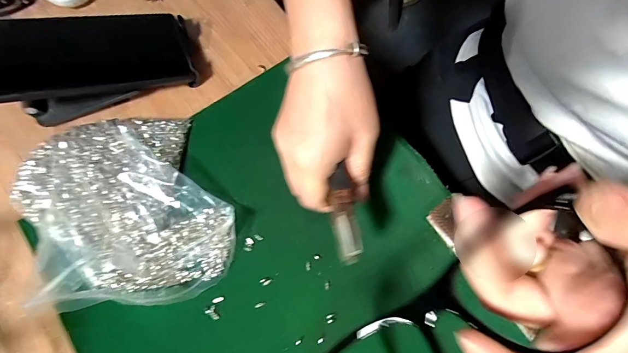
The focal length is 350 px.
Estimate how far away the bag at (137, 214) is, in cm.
28.2
